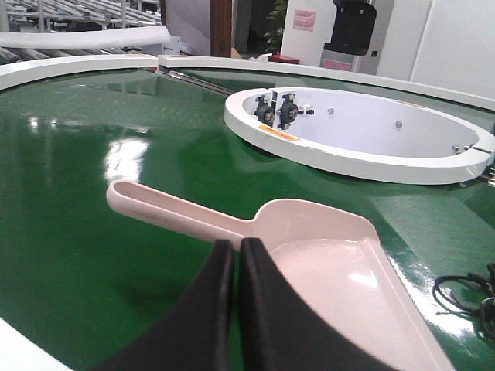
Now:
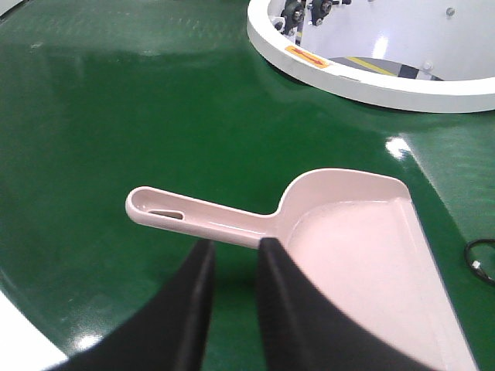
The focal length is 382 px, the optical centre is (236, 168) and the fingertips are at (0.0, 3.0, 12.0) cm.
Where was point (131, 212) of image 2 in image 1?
[112, 196]
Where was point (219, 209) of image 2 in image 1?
[198, 209]
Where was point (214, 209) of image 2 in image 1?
[194, 208]
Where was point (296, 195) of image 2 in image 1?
[272, 214]
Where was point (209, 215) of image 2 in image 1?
[188, 213]
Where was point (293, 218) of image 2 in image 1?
[269, 243]
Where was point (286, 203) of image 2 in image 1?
[263, 216]
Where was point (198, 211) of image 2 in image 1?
[178, 208]
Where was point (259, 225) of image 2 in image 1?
[238, 227]
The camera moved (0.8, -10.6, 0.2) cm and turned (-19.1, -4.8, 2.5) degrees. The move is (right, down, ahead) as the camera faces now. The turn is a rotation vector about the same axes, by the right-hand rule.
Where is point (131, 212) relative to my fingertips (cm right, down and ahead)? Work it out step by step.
Match in image 1: (112, 196)
Lens distortion: small
Without the rotation = (112, 196) rotated by (19.1, 4.8, -2.5) degrees = (142, 72)
Parallax in y = 72 - 212 = -140 px
Pixels from centre = 72 - 168 = -96 px
Depth = (focal length × move down - pixels from centre × move ahead) / parallax = (382 × (-10.6) - (-96) × 0.2) / (-140) = (-4049.2 - (-19.2)) / (-140) = -4030 / (-140) = 28.8 cm
Right of the camera = (x - centre x) × depth / focal length = (131 - 236) × 28.8 / 382 = -7.9 cm
Down from the camera = (y - centre y) × depth / focal length = (212 - 168) × 28.8 / 382 = 3.3 cm
From the fingertips = (right, down, depth) - fingertips = (-7.9, 3.3, 28.8) - (0.0, 3.0, 12.0) = (-7.9, 0.3, 16.8) cm
Is that point where the fingertips would close? no
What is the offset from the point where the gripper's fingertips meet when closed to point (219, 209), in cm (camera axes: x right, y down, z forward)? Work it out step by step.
Match in image 1: (198, 209)
Lens distortion: small
Without the rotation = (198, 209) rotated by (19.1, 4.8, -2.5) degrees = (229, 81)
Parallax in y = 81 - 209 = -128 px
Pixels from centre = 81 - 168 = -87 px
Depth = (focal length × move down - pixels from centre × move ahead) / parallax = (382 × (-10.6) - (-87) × 0.2) / (-128) = (-4049.2 - (-17.4)) / (-128) = -4031.8 / (-128) = 31.5 cm
Right of the camera = (x - centre x) × depth / focal length = (219 - 236) × 31.5 / 382 = -1.4 cm
Down from the camera = (y - centre y) × depth / focal length = (209 - 168) × 31.5 / 382 = 3.4 cm
From the fingertips = (right, down, depth) - fingertips = (-1.4, 3.4, 31.5) - (0.0, 3.0, 12.0) = (-1.4, 0.4, 19.5) cm
Is that point where the fingertips would close? no
